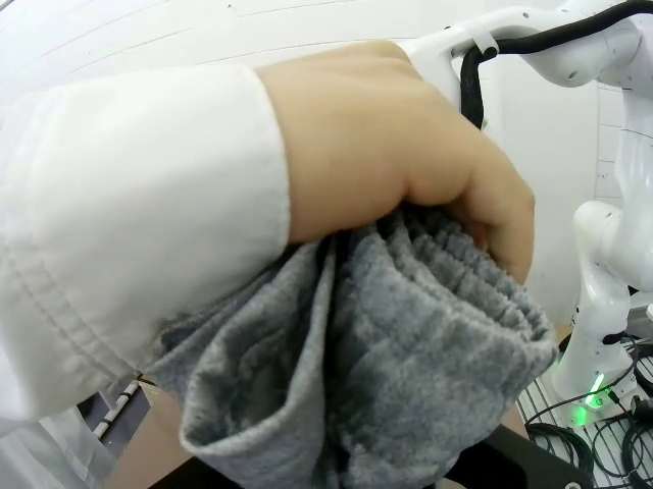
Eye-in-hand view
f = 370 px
depth to the spot at pixel (131, 458) ... 0.42 m
camera range to the spot at pixel (522, 175) ... 1.49 m
the spot at pixel (281, 26) depth value ... 1.43 m
the spot at pixel (65, 17) distance from lens ... 1.37 m
